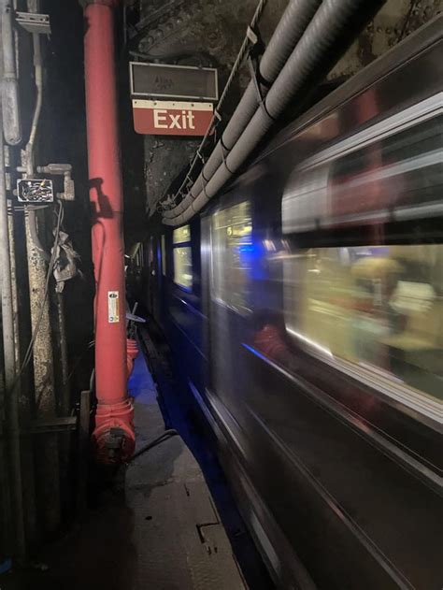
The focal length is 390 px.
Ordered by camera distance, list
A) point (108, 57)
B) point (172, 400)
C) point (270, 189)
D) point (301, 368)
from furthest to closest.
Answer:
point (172, 400)
point (108, 57)
point (270, 189)
point (301, 368)

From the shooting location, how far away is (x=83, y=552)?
2535 millimetres

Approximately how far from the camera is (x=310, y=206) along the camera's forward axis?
202 centimetres

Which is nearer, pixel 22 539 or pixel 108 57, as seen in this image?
pixel 22 539

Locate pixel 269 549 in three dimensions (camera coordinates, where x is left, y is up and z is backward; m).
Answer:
(-0.30, -1.58, -2.46)

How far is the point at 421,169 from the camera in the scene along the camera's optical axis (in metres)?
1.28

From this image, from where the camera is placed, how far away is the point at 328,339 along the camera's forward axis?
1.92 meters

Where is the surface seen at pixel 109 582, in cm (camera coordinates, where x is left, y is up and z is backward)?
(64, -165, -227)

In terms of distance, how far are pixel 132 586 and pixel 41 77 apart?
3094 mm

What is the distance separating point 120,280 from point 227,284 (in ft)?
3.43

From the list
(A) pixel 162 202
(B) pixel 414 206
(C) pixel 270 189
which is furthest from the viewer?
(A) pixel 162 202

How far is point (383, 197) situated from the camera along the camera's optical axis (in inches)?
57.5

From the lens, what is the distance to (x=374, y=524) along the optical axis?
1.48 metres

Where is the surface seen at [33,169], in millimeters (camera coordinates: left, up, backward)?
(1170, 778, -2451)

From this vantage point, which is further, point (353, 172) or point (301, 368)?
point (301, 368)

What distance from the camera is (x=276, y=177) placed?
2.42m

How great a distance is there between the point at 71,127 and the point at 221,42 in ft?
5.12

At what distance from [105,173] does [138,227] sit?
480 cm

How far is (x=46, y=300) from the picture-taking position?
101 inches

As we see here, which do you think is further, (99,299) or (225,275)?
(225,275)

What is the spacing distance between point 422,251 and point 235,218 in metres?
2.20

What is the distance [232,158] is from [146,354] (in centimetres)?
691

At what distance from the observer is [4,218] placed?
2305 millimetres
